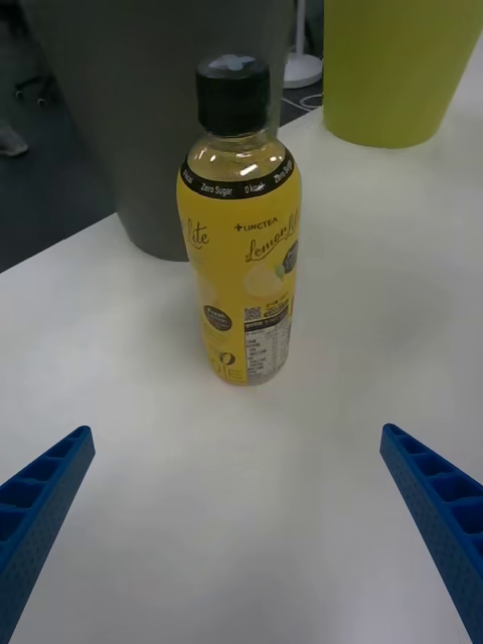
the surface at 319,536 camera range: 0.23 metres
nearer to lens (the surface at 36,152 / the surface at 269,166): the surface at 269,166
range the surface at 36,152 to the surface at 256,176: 2.44 metres
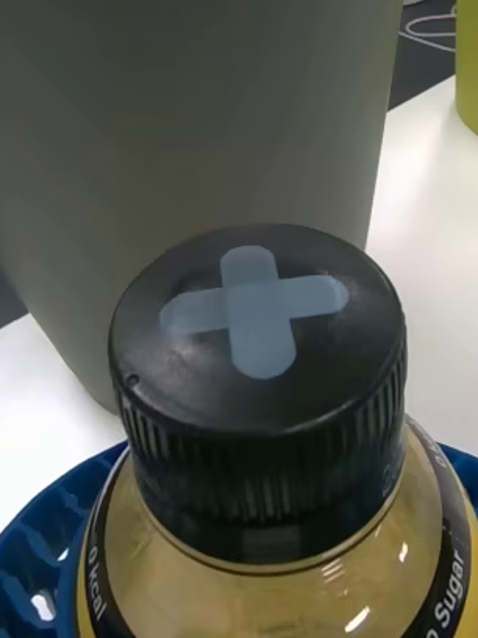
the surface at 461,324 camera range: 0.31 metres
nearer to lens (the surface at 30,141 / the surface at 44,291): the surface at 30,141
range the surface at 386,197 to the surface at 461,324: 0.11 metres
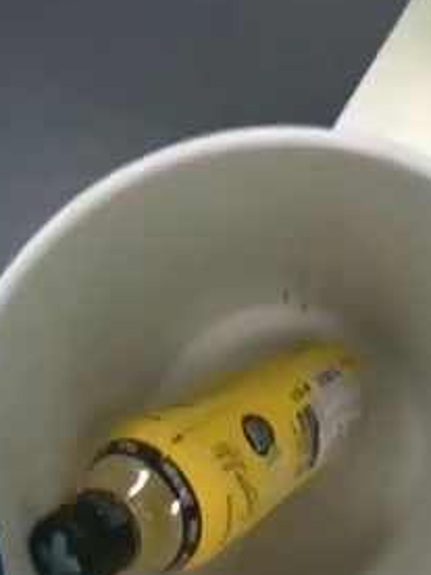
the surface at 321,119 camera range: 1.25 metres
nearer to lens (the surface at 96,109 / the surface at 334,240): the surface at 334,240
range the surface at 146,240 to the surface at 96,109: 1.05 metres
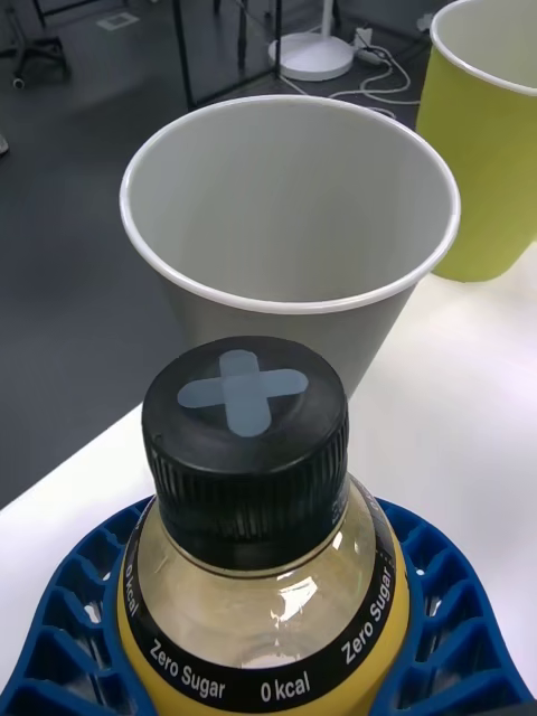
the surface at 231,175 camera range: 0.36 metres
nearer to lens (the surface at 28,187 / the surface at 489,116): the surface at 489,116
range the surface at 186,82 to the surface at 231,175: 2.24 metres
